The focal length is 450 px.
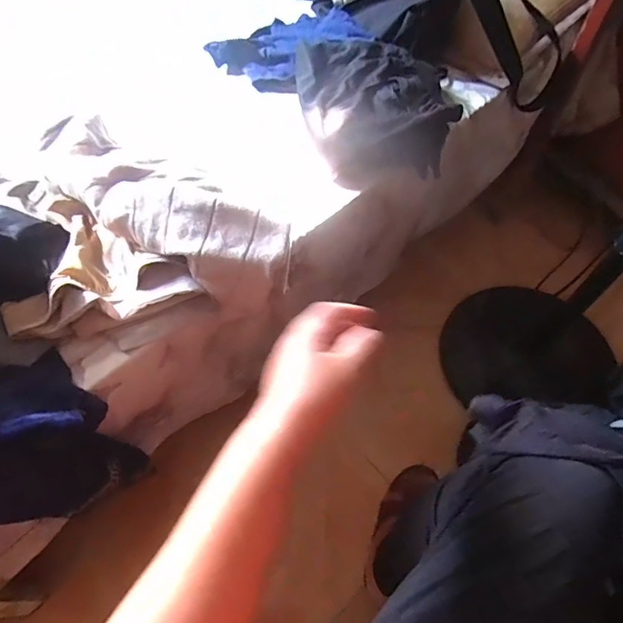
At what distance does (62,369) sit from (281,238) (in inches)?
12.06

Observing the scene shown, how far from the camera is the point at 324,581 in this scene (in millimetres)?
855

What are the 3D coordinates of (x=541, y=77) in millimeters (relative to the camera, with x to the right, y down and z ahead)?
(437, -445, 846)

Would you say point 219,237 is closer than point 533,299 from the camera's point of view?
Yes

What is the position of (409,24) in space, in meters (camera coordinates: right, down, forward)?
(0.166, -0.485, 0.752)

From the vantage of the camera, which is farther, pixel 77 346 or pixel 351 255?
pixel 351 255

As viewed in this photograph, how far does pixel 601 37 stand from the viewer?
2.849ft

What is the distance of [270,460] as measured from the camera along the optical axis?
0.340 m

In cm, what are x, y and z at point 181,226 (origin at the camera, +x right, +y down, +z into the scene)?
(-14.9, -9.7, 51.1)

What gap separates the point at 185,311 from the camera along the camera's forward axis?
1.829 feet

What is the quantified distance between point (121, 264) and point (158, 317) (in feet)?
0.307

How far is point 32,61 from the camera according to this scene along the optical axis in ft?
2.882

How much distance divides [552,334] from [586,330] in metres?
0.089

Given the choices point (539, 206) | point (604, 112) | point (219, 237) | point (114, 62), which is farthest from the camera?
point (539, 206)

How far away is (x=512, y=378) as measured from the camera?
3.257ft

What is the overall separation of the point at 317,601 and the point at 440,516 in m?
0.426

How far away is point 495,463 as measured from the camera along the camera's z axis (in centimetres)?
51.6

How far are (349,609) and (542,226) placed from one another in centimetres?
100.8

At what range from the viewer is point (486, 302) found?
40.67 inches

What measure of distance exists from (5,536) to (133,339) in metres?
0.309

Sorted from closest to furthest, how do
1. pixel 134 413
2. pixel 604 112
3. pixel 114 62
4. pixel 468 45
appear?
pixel 134 413
pixel 468 45
pixel 114 62
pixel 604 112

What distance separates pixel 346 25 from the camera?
0.832 metres

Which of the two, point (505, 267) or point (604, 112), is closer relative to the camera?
point (604, 112)
